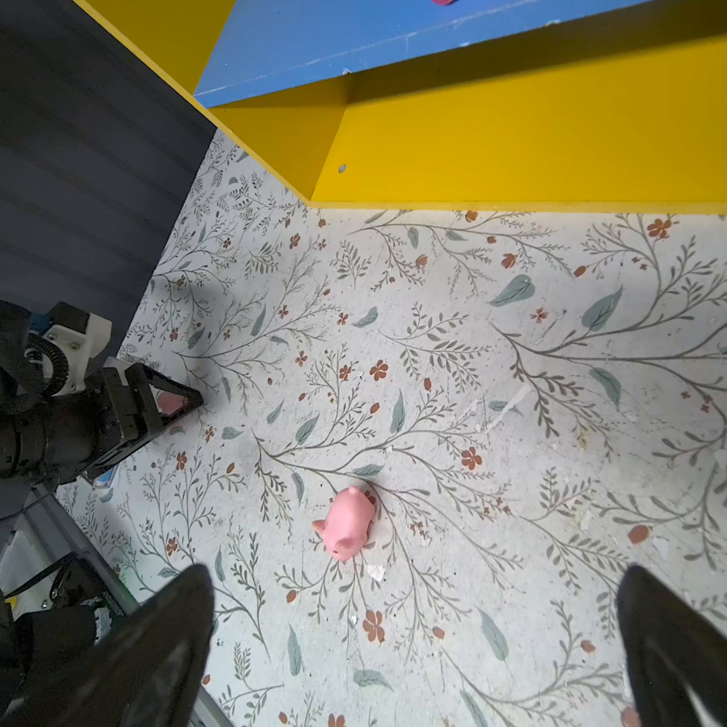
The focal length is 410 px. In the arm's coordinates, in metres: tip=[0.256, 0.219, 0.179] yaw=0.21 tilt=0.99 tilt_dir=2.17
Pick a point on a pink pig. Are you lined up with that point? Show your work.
Pink pig: at (346, 528)
Spot straight below the gripper: (560, 561)
Gap right in the picture ≈ -0.134 m
Gap up in the picture ≈ 0.019 m
Picture right, in the arm's axes = (cos(yaw), sin(yaw)) = (cos(0.21), sin(0.21)) = (0.978, 0.208)
Picture up, in the arm's axes = (-sin(yaw), cos(yaw)) = (-0.208, 0.978)
Move = gap right × picture right + gap up × picture up = -0.134 × (0.978, 0.208) + 0.019 × (-0.208, 0.978) = (-0.135, -0.009) m
Goal = tip + move = (0.256, 0.219) + (-0.135, -0.009) = (0.121, 0.210) m
Distance to move = √((-0.135)² + (-0.009)²) = 0.135 m
Lined up (within 0.02 m)? 0.135 ≥ 0.02, so no
